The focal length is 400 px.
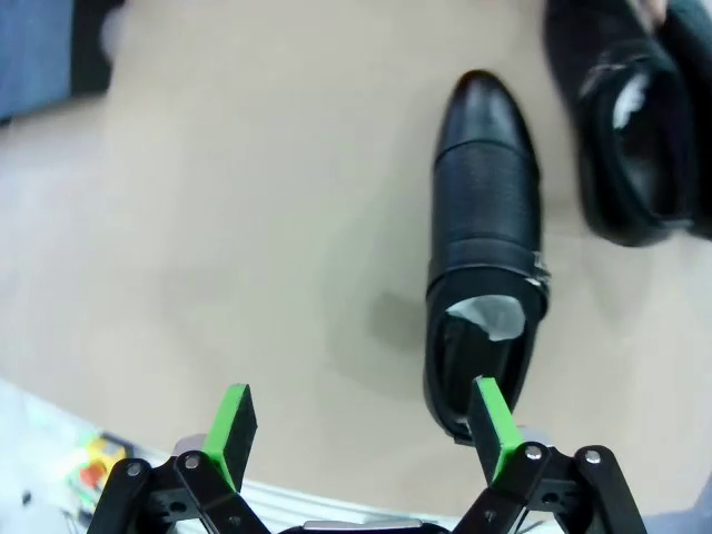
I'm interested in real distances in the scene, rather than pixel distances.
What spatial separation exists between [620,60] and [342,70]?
0.23 m

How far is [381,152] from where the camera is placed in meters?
0.32

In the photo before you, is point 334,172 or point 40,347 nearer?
point 334,172

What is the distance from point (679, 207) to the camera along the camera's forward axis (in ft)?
0.66

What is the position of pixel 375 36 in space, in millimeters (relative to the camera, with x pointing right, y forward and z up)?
(17, 308, 208)

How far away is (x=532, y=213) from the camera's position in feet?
0.83

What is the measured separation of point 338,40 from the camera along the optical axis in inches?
12.37

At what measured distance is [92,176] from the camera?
37.3cm

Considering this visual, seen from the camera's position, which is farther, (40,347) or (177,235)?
(40,347)

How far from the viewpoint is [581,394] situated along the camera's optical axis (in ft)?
1.02

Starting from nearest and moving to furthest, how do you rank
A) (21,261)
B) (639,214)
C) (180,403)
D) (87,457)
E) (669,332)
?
1. (639,214)
2. (669,332)
3. (180,403)
4. (21,261)
5. (87,457)

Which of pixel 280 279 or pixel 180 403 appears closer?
pixel 280 279

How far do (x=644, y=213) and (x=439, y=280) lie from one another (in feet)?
0.48

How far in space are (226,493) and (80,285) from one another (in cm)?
43.0

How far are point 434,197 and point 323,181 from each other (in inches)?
3.91

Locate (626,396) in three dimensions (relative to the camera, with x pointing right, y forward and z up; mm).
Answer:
(251, 303, -113)

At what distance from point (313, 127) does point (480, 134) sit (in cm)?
14.2

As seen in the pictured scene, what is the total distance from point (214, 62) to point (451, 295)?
308 millimetres

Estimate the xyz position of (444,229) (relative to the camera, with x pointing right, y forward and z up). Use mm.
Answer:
(58, 258, 30)

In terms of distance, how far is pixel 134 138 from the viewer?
1.176 ft

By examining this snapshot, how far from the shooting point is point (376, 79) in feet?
1.03

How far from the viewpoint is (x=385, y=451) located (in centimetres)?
34.9

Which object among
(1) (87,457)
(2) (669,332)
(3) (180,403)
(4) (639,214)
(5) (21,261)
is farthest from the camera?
(1) (87,457)
